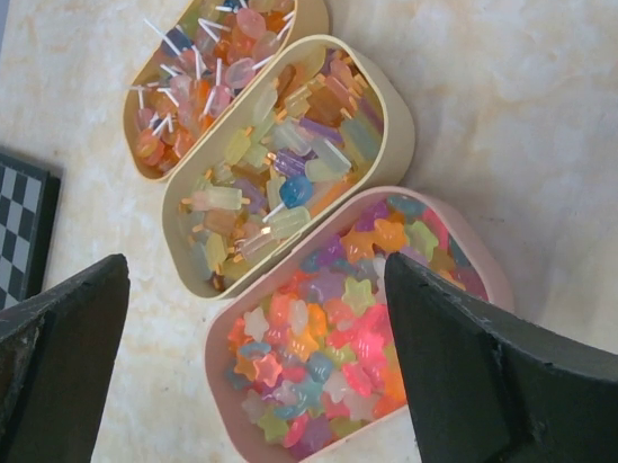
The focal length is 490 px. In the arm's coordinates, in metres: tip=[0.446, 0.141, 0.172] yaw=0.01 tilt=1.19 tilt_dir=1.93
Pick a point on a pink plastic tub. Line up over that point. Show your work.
Pink plastic tub: at (243, 434)
Going straight down, the gripper lands at: (443, 274)
Error right in the picture: about -0.122 m
Error up in the picture: about -0.097 m
Picture right, in the arm's axes = (cos(yaw), sin(yaw)) = (cos(0.01), sin(0.01)) = (1.000, 0.010)
Picture up, in the arm's axes = (-sin(yaw), cos(yaw)) = (-0.010, 1.000)
Move = error right * picture right + error up * picture up = -0.122 * (1.000, 0.010) + (-0.097) * (-0.010, 1.000) = (-0.121, -0.098) m
New position = tip + move = (0.446, 0.141) + (-0.121, -0.098) = (0.325, 0.043) m
Length of the move = sqrt((-0.121)^2 + (-0.098)^2) = 0.156 m
Already lined up (within 0.02 m)? 0.156 >= 0.02, so no
